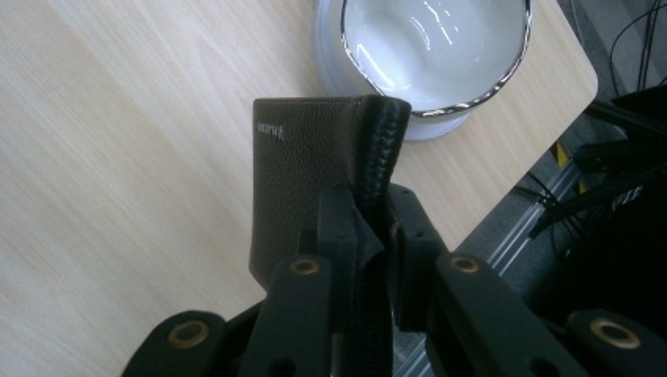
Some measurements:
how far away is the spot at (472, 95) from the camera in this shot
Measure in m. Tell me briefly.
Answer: The spot at (472, 95) has a depth from the camera of 0.245 metres.
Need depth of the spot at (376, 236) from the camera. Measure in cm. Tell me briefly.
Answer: In camera coordinates, the spot at (376, 236) has a depth of 9.2 centimetres.
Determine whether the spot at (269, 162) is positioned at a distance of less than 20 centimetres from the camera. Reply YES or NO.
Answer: YES
